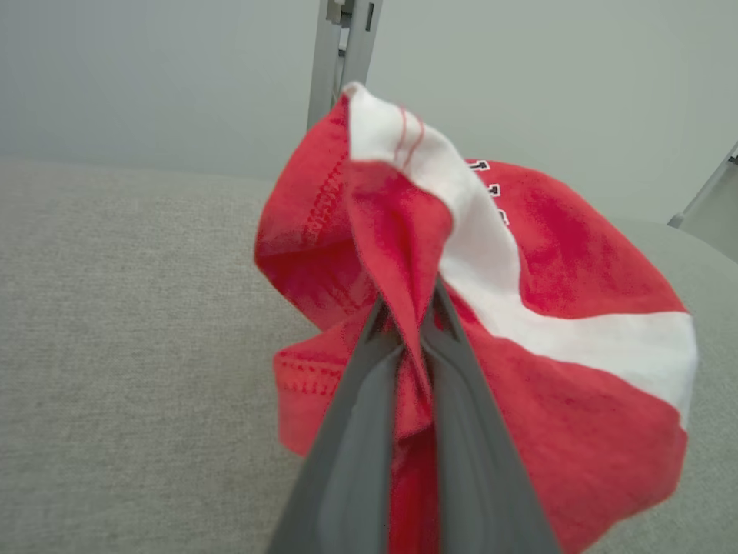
For this image, determine the depth of the spot at (661,254). (Unit: centimetres)
=> about 40.6cm
I wonder if the spot at (606,175) is further away from the camera than the spot at (173,525).
=> yes
Which is more close to camera, the spot at (669,232) or the spot at (24,373)?
=> the spot at (24,373)
